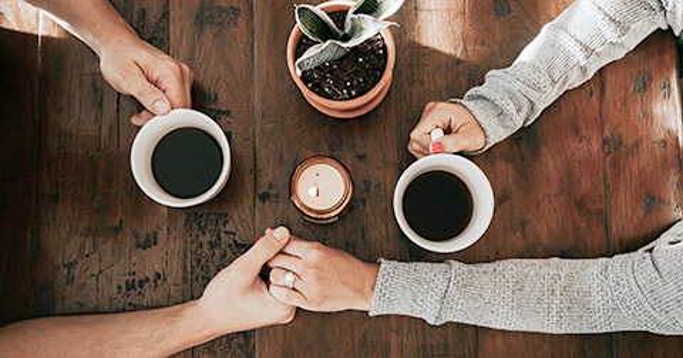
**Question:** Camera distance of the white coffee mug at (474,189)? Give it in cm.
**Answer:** roughly 55.5 centimetres

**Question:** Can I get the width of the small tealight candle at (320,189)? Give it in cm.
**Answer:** roughly 6.0 centimetres

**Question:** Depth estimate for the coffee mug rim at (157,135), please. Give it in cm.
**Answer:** roughly 57.7 centimetres

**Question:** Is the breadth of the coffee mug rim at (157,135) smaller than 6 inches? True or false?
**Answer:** true

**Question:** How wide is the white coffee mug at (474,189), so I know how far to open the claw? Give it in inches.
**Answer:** roughly 3.5 inches

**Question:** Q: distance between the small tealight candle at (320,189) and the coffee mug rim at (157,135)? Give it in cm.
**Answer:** roughly 16.5 centimetres

